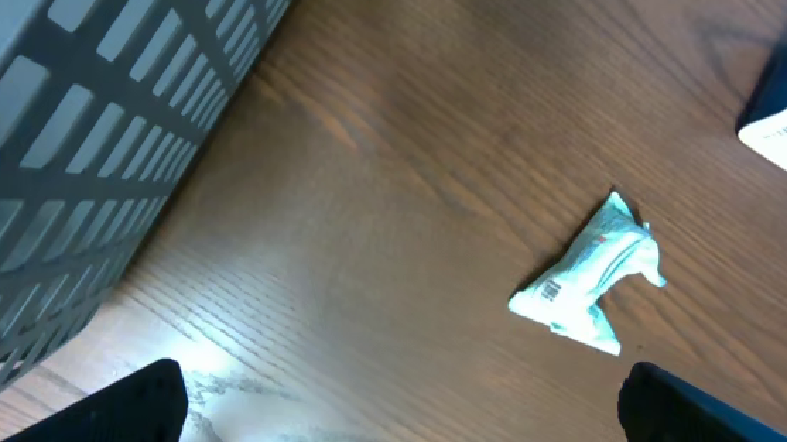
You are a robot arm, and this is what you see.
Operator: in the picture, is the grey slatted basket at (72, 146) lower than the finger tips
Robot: No.
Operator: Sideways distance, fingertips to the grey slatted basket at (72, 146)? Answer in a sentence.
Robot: The lateral move that lines the hand up with the grey slatted basket is 102 mm left.
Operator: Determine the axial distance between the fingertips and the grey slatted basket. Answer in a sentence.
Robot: Along the tool axis, the grey slatted basket sits beyond the tool tip by 68 mm.
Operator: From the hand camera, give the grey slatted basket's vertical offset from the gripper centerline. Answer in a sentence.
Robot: The gripper's vertical error to the grey slatted basket, expressed in its own frame, is 32 mm up.
